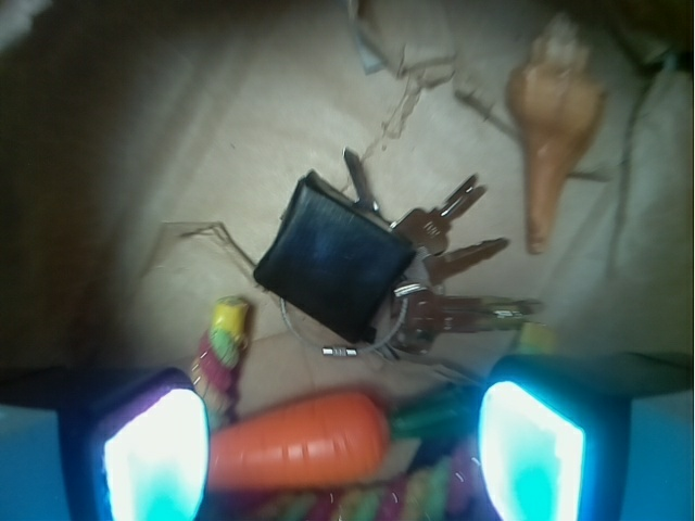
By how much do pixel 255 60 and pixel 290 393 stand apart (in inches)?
5.77

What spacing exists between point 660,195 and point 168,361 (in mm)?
217

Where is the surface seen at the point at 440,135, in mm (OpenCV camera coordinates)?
(45, -54, 145)

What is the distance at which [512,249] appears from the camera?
0.143 metres

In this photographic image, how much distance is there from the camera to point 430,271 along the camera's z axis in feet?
0.482

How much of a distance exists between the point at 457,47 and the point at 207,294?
5.87 inches

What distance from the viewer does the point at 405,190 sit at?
0.148 meters

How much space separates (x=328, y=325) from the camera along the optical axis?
12.9 cm

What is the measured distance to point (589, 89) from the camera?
115 mm

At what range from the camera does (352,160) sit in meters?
0.150

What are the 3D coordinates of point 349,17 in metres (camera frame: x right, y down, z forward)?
(0.008, -0.105, 0.146)

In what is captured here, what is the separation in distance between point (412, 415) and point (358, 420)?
24mm

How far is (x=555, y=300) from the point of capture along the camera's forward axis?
5.55 inches

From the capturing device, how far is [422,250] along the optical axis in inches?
5.78

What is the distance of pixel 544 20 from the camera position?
134 millimetres

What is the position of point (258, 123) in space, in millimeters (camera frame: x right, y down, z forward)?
(-31, -62, 154)

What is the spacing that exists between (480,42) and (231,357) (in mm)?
165
